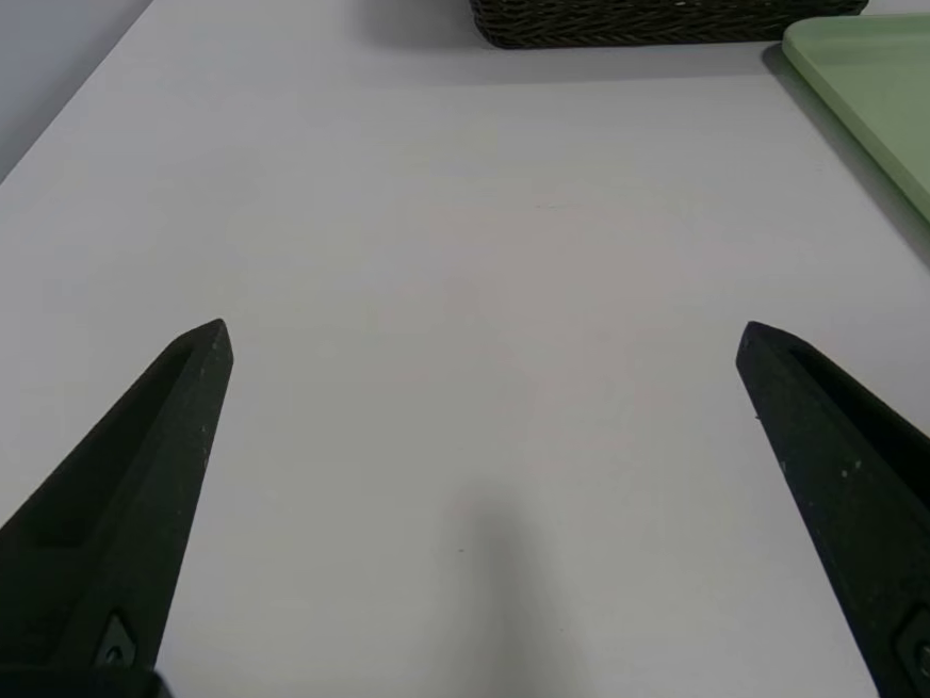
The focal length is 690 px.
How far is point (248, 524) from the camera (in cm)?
20.3
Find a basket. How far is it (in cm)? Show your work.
Location: (536, 7)
Edge pixels: (473, 10), (860, 10)
Apparent span = 860 - 473 = 387 px
Real span ≈ 23.9 cm
Depth = focal length · real span / apparent span = 690 · 23.9 / 387 = 42.6 cm
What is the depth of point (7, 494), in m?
0.214
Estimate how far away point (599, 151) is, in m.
0.344
